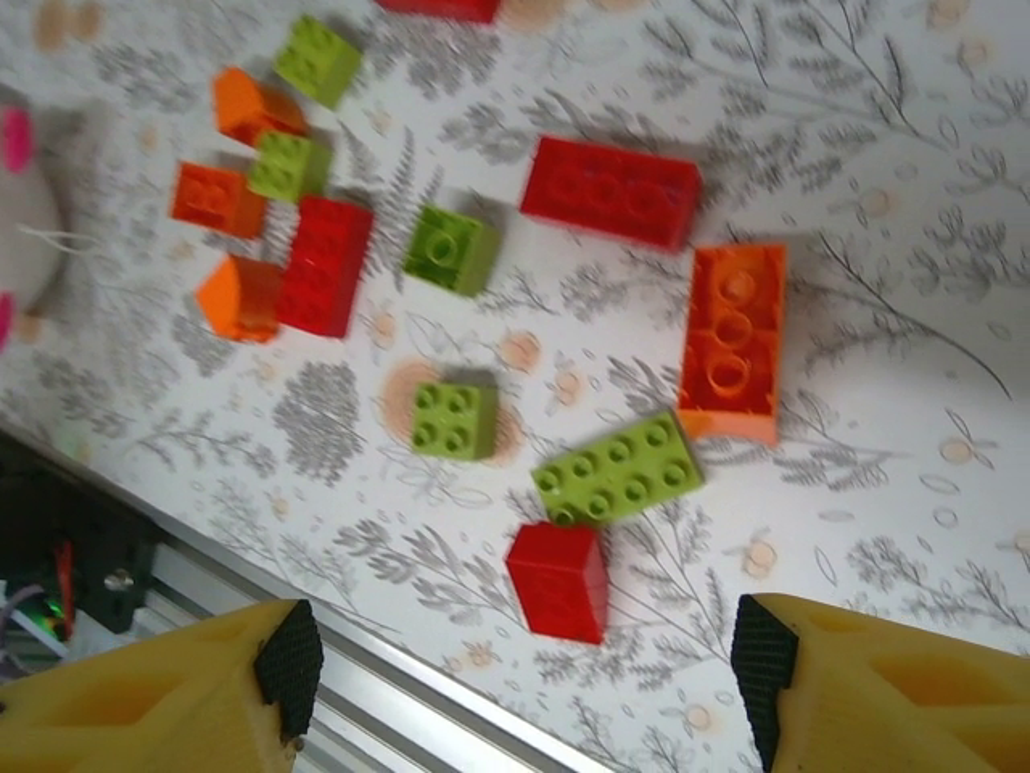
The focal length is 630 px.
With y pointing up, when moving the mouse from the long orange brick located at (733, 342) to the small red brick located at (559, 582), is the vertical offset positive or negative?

negative

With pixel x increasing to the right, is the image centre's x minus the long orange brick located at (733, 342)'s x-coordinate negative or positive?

negative

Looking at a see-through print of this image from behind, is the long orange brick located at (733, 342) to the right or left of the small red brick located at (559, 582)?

left

